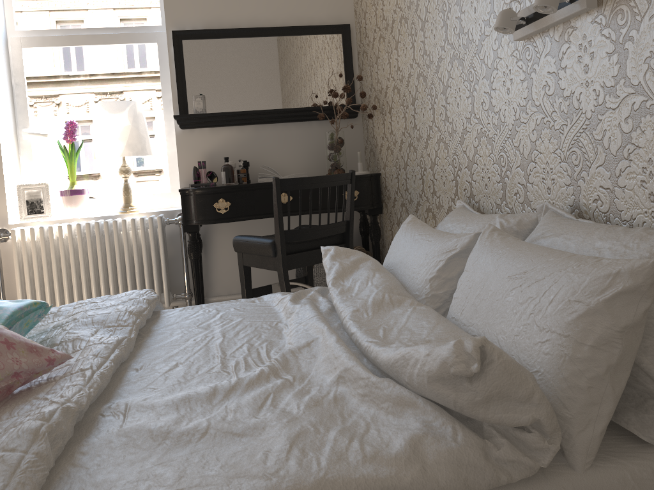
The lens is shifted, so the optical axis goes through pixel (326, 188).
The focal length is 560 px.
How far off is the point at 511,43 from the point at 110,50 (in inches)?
105

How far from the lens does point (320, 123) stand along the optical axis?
344cm

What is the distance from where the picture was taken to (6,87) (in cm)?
330

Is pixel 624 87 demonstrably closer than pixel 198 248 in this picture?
Yes

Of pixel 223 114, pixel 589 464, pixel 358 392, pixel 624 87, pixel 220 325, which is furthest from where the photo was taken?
pixel 223 114

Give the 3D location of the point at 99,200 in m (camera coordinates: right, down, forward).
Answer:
(-1.40, 0.08, 3.47)

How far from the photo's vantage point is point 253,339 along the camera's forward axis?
4.56ft

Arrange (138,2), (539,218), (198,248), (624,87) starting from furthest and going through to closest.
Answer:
(138,2) > (198,248) > (539,218) > (624,87)

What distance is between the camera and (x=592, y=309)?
2.80 ft

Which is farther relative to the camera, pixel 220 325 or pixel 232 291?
pixel 232 291

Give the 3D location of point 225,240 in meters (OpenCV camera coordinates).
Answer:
(-0.61, 0.31, 3.37)

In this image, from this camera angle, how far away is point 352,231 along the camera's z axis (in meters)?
2.66

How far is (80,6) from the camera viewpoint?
3.46 metres

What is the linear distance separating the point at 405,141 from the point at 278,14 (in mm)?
1269

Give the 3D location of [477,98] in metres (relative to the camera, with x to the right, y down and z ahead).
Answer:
(0.50, -0.30, 1.87)

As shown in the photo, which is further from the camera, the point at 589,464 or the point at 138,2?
the point at 138,2

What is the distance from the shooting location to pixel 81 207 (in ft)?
10.8

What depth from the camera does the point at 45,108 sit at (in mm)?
3416

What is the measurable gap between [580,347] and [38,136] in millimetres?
3315

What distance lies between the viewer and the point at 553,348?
0.88 meters

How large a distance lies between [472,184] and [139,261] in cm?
202

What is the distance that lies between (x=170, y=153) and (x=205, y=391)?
2.67 metres

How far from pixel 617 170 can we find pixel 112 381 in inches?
45.8
